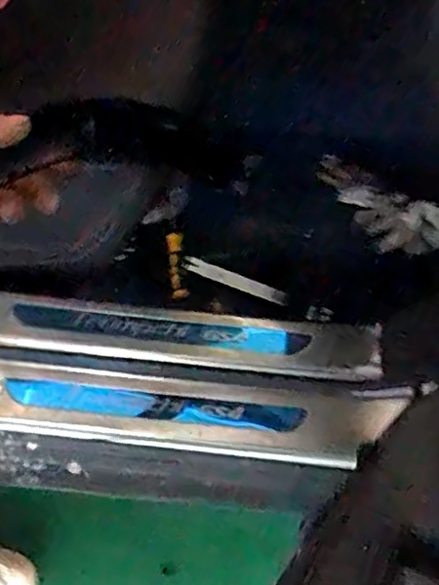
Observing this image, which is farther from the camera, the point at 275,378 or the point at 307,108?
the point at 275,378

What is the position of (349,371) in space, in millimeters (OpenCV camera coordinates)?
(167, 102, 779)

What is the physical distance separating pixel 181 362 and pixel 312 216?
0.861 ft

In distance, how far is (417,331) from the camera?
2.872ft

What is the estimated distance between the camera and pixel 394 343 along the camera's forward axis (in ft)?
2.960

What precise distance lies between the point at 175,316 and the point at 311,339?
0.189m

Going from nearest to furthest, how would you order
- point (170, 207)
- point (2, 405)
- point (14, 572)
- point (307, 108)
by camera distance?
point (307, 108) < point (2, 405) < point (170, 207) < point (14, 572)

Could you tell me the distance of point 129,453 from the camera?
79.8cm

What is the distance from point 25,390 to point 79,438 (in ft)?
0.316

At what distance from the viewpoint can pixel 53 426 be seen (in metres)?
0.778

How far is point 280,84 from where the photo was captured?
1.217 feet

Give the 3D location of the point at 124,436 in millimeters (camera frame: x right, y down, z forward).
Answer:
(-127, 192, 786)

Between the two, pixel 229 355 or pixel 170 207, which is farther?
pixel 170 207

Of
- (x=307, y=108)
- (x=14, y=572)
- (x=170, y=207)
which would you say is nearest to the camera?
(x=307, y=108)

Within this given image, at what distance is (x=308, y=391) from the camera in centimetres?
78.8

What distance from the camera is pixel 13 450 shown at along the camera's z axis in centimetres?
79.6

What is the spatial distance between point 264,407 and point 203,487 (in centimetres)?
14.0

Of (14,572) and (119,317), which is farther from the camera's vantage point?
(14,572)

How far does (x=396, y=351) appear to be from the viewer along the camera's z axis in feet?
2.962

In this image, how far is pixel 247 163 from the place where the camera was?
0.478 metres

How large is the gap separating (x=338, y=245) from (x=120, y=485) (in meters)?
0.449

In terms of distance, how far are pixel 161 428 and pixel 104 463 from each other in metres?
0.100

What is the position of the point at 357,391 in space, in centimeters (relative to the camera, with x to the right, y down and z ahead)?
(17.7, 12.7, 78.2)
